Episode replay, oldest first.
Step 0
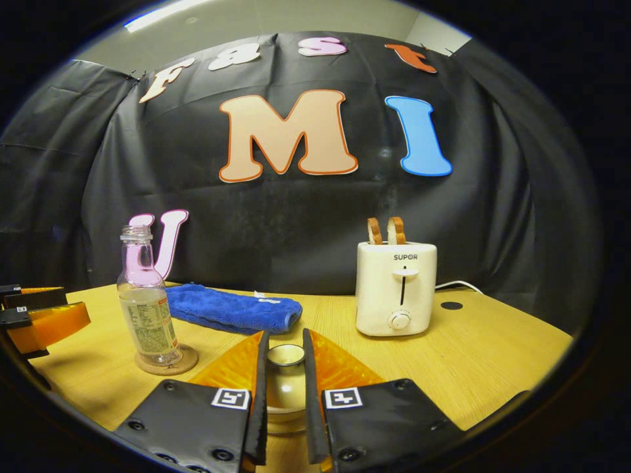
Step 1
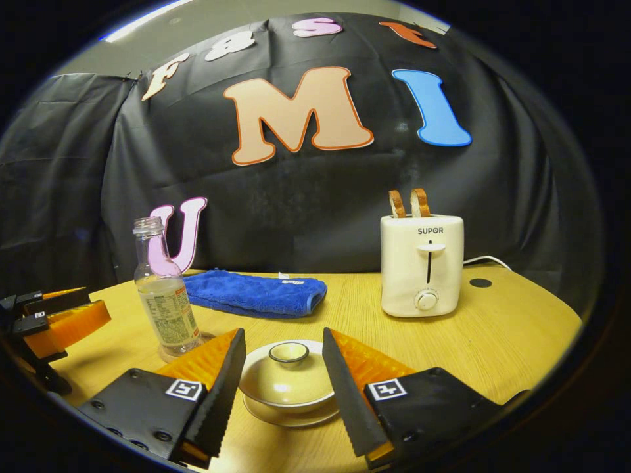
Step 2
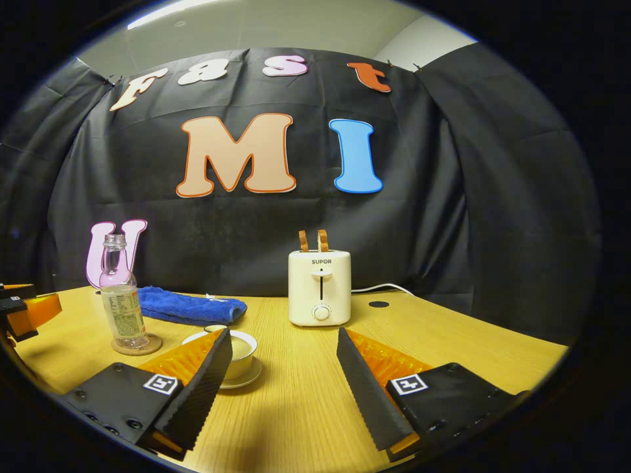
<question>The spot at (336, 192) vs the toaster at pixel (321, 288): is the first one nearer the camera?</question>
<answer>no</answer>
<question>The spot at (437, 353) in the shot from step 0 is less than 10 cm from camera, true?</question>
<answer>no</answer>
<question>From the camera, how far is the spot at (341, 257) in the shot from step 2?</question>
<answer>about 40.2 cm</answer>
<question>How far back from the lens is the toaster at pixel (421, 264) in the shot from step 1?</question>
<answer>about 27.2 cm</answer>
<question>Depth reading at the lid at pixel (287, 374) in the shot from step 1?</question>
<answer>about 12.0 cm</answer>
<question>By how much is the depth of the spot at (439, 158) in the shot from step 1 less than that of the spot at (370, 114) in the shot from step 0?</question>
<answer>7.2 cm</answer>
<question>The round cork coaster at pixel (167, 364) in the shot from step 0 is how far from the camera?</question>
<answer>about 17.6 cm</answer>
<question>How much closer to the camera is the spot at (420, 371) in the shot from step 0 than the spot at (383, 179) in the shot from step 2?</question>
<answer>48.3 cm</answer>
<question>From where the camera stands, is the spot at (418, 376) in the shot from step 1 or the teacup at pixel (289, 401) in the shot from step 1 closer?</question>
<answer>the spot at (418, 376) in the shot from step 1</answer>
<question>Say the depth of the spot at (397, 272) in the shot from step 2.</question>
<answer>about 67.1 cm</answer>
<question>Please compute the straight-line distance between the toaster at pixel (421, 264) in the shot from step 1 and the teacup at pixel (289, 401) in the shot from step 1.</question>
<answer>about 25.1 cm</answer>
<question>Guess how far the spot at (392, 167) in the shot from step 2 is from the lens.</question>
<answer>about 68.5 cm</answer>
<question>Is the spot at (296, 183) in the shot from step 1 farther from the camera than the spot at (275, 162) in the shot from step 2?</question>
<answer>no</answer>
